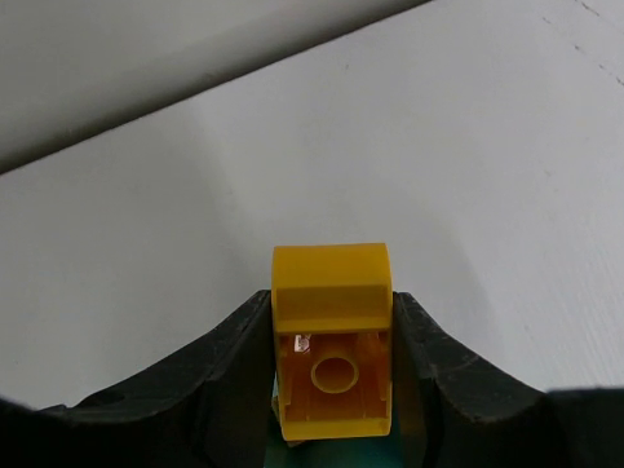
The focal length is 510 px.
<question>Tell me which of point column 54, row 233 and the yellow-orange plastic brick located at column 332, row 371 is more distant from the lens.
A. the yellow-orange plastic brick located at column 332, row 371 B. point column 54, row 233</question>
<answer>B. point column 54, row 233</answer>
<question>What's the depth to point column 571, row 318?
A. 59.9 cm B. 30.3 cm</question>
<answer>B. 30.3 cm</answer>
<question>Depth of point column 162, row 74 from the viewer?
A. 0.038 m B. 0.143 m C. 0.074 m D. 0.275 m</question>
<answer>D. 0.275 m</answer>
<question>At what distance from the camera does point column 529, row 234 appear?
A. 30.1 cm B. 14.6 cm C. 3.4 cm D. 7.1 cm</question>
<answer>A. 30.1 cm</answer>
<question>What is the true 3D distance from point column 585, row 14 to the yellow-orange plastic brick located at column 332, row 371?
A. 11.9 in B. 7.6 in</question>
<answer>A. 11.9 in</answer>
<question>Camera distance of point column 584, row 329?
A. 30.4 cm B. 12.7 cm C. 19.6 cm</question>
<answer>A. 30.4 cm</answer>
